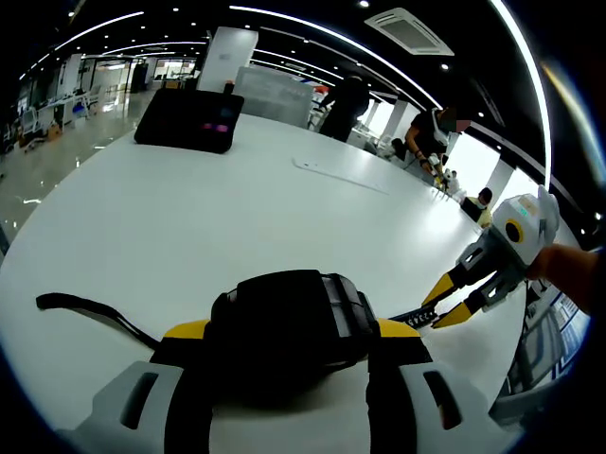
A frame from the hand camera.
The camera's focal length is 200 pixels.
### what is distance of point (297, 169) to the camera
Close to 445 mm.

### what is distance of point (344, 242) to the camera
Close to 281 mm.

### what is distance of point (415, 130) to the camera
Close to 1210 mm.

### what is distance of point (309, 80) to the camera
Close to 5146 mm.

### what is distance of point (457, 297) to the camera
Close to 274 mm.

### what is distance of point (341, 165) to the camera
Close to 624 mm.

